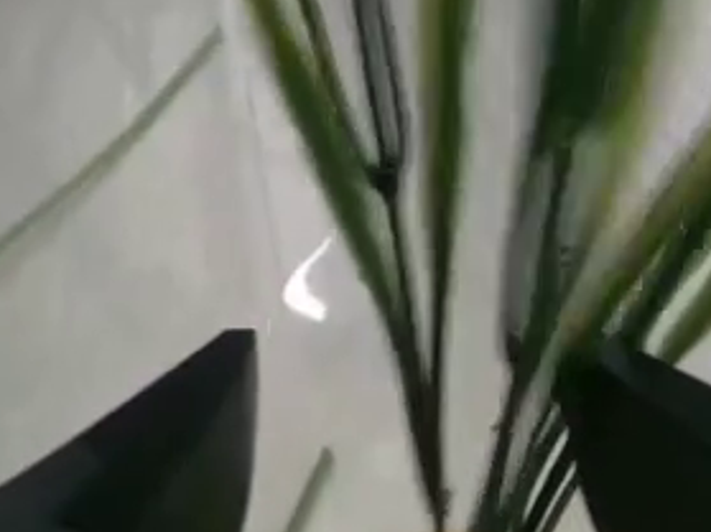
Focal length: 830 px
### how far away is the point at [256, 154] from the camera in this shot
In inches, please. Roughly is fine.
15 inches

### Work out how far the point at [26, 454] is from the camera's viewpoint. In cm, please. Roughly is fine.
31 centimeters

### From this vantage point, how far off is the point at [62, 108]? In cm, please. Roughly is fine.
45 centimeters

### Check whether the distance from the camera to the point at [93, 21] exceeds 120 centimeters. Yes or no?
no

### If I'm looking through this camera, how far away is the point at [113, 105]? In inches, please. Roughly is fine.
17 inches

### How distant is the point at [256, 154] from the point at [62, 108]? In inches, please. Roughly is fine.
5 inches

